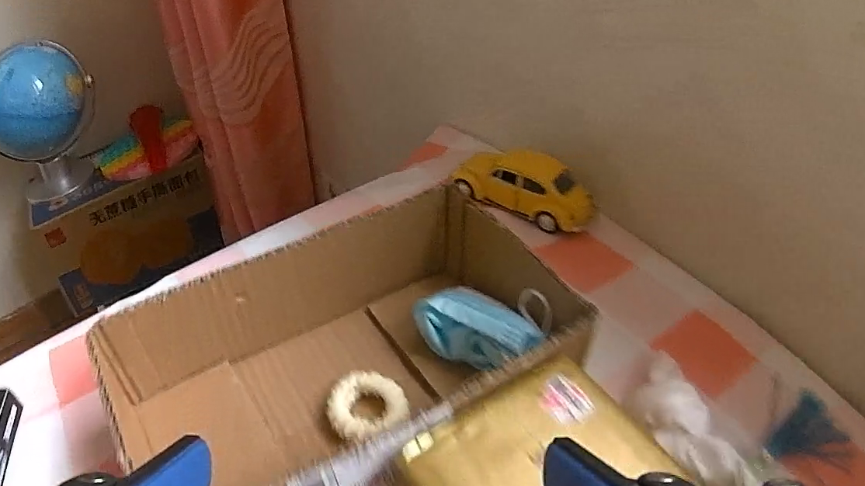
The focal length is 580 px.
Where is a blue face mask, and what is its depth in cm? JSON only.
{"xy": [468, 327], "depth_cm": 30.0}
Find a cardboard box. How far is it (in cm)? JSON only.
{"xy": [235, 359], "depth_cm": 33.8}
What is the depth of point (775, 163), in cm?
28.1
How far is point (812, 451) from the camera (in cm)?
25.7
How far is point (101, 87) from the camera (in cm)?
99.4
